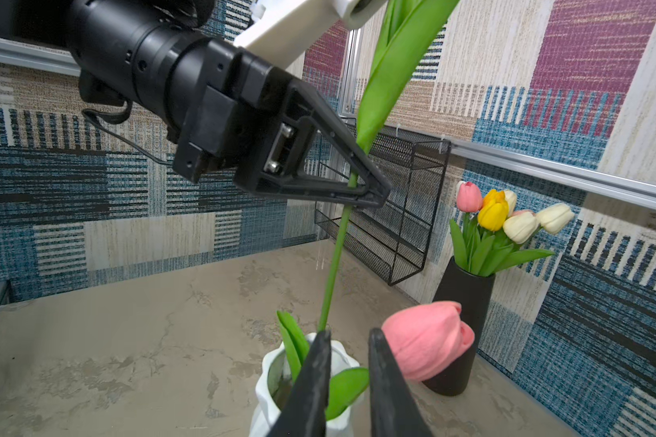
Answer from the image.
In image coordinates, the gripper lies on the following side of the white tulip at 555,216: left.
Best lateral move for the gripper to line up with the pink tulip at 470,194: right.
For the black vase to line up with the gripper, a person would need to move it in this view to the left.
The way the white tulip at 555,216 must go, vertically in the frame, to land at the black vase is down.
In this shot, the vertical image direction of the pink tulip at 470,194 with respect to the black vase is up.
